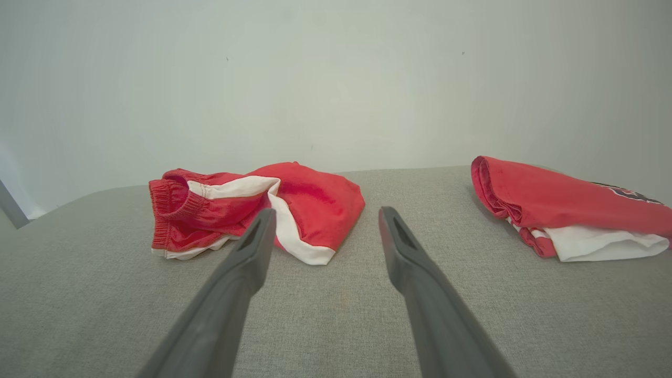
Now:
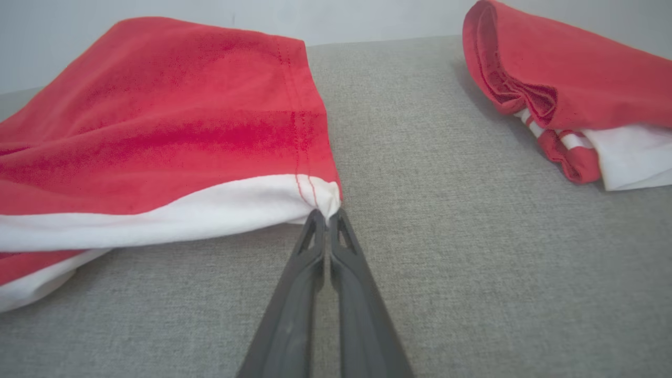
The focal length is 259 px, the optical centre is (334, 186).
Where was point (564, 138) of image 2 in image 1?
[532, 232]
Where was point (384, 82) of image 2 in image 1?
[424, 197]
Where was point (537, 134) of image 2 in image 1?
[518, 230]
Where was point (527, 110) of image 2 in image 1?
[509, 217]
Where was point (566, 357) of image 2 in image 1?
[534, 339]
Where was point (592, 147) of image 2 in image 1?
[549, 237]
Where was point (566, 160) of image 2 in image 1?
[535, 245]
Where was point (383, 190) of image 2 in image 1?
[429, 256]
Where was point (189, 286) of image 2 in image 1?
[333, 294]
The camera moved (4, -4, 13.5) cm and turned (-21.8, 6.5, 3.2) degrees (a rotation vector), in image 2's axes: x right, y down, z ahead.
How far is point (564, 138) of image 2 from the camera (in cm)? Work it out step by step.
Match in image 1: (532, 232)
Lens distortion: small
Corrected for the turn = (532, 232) rotated by (21.8, -6.5, -3.2) degrees = (490, 123)
Disparity in x = 490 − 564 = -74 px
Pixels from centre = 490 − 334 = 156 px
Depth = (focal length × move right − pixels from centre × move ahead) ÷ disparity = (259 × 4 − 156 × 13.5) ÷ (-74) = (1036 − 2106) ÷ (-74) = -1070 ÷ (-74) = 14.5 cm
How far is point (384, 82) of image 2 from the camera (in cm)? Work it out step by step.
Match in image 1: (424, 197)
Lens distortion: small
Corrected for the turn = (424, 197) rotated by (21.8, -6.5, -3.2) degrees = (394, 92)
Disparity in x = 394 − 384 = 10 px
Pixels from centre = 394 − 334 = 60 px
Depth = (focal length × move right − pixels from centre × move ahead) ÷ disparity = (259 × 4 − 60 × 13.5) ÷ 10 = (1036 − 810) ÷ 10 = 226 ÷ 10 = 22.6 cm
